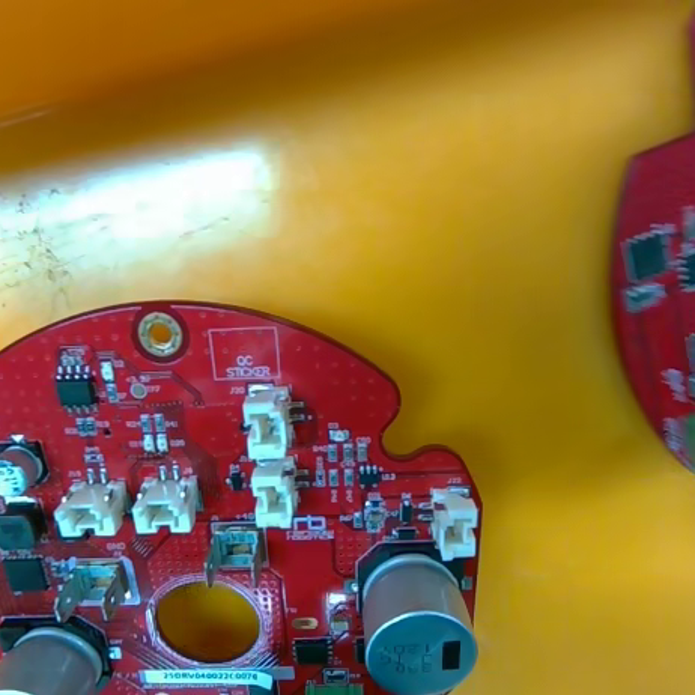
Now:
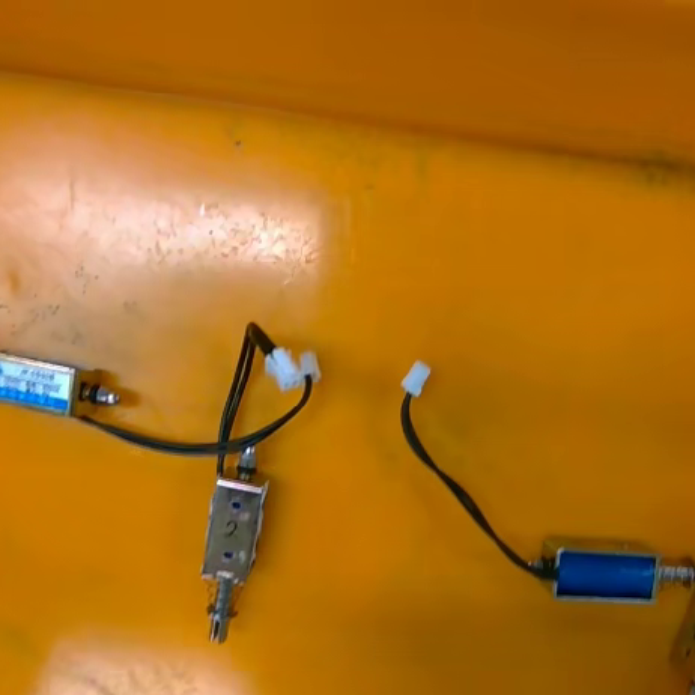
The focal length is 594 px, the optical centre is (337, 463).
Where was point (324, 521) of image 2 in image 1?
out of view
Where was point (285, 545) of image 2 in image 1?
out of view
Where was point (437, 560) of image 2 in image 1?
out of view
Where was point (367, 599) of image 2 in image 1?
out of view
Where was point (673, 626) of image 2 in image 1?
out of view
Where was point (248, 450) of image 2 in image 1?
out of view
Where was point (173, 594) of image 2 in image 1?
out of view
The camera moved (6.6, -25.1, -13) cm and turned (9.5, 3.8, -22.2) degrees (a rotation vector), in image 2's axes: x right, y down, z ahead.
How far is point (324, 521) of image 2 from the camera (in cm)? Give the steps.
Same point in image 1: out of view, so can't triangulate
Depth ≈ 18.3 cm
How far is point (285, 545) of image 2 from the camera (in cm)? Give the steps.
Same point in image 1: out of view, so can't triangulate
Depth ≈ 18.5 cm
